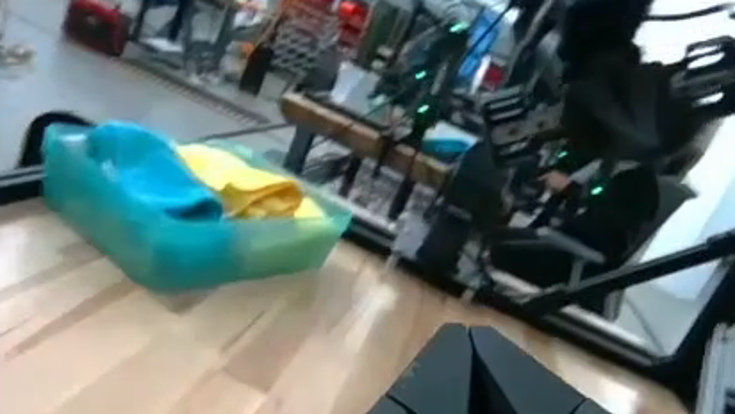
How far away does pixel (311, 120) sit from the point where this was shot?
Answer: Maybe 1881mm.
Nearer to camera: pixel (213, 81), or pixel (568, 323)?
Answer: Pixel (568, 323) is nearer the lens.
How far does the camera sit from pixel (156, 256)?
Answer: 466mm or so.
